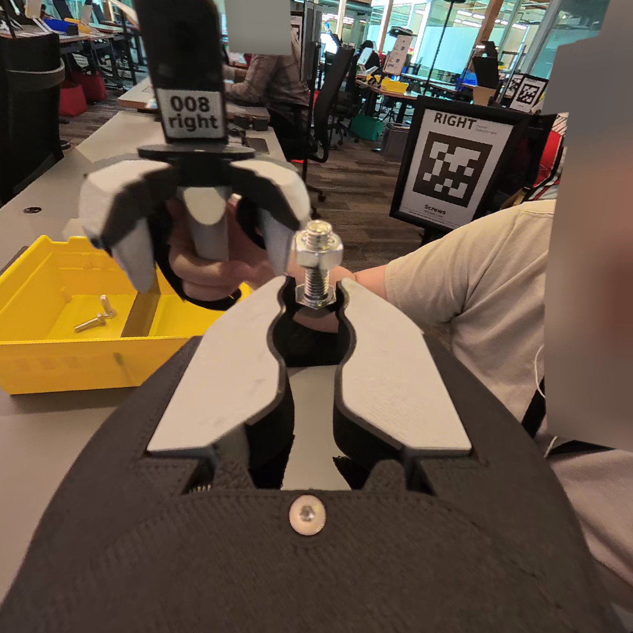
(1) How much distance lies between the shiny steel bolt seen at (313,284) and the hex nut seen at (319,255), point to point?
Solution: 14 millimeters
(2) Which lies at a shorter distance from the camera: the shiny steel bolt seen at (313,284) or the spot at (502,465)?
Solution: The spot at (502,465)
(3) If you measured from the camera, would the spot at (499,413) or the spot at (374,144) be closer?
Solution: The spot at (499,413)
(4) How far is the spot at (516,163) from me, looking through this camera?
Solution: 1405 millimeters
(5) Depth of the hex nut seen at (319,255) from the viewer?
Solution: 106 millimeters
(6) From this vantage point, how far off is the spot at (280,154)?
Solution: 1335 millimeters
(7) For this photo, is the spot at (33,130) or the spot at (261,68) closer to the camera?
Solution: The spot at (33,130)
